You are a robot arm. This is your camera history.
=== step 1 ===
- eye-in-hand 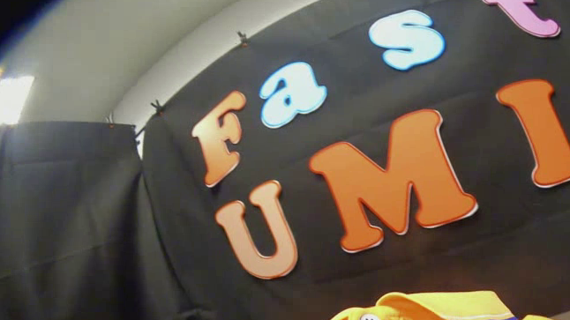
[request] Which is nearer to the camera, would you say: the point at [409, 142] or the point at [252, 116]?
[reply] the point at [409, 142]
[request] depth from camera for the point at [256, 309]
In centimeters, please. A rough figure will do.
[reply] about 95 cm
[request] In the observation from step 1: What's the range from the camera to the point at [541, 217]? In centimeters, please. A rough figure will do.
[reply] about 49 cm
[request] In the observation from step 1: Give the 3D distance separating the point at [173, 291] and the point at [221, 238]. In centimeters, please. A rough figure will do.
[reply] about 37 cm
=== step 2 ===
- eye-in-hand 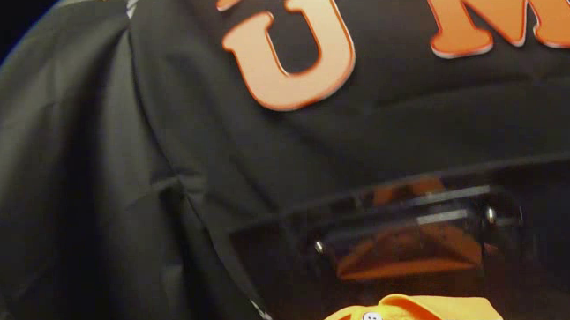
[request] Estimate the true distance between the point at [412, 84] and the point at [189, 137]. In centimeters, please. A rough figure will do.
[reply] about 64 cm
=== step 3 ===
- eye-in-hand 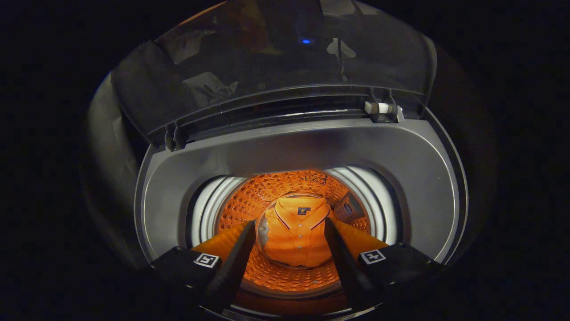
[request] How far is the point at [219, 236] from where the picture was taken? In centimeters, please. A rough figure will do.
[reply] about 11 cm
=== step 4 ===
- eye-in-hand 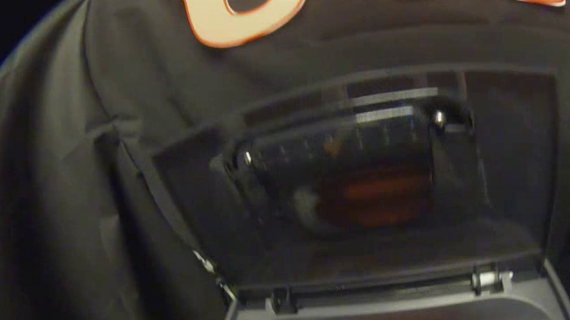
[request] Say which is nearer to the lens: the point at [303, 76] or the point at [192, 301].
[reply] the point at [303, 76]
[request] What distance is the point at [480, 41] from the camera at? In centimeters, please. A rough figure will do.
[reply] about 41 cm
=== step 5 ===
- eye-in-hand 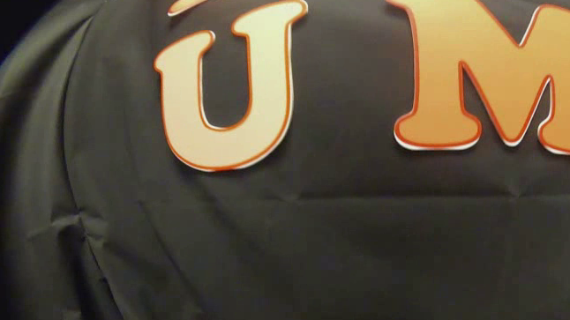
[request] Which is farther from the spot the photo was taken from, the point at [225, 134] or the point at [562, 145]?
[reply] the point at [225, 134]
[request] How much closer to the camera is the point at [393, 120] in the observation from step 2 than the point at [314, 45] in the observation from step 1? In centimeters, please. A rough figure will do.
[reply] 39 cm
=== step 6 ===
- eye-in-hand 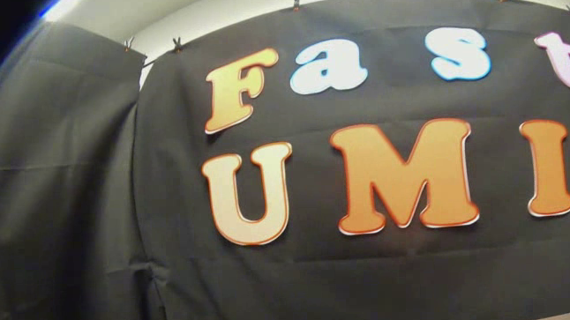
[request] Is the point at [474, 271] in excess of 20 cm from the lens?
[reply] yes
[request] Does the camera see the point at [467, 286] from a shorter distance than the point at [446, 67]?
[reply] yes
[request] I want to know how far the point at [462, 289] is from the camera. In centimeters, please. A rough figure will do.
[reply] about 56 cm
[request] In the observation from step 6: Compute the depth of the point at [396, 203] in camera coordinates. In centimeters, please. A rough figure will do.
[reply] about 68 cm
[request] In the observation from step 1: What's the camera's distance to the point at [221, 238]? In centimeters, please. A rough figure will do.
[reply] about 105 cm
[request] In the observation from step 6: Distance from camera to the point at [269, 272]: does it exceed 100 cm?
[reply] no
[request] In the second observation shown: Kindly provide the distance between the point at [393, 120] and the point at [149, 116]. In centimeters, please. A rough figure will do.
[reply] about 76 cm
